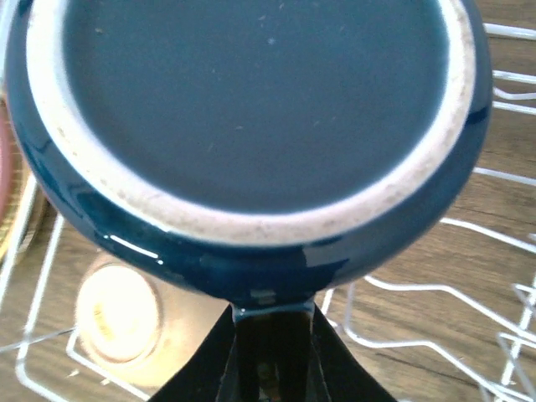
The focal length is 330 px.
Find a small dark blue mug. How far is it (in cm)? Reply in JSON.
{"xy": [251, 109], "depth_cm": 6.7}
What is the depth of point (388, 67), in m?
0.07
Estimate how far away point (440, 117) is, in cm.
6.8
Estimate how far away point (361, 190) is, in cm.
6.5
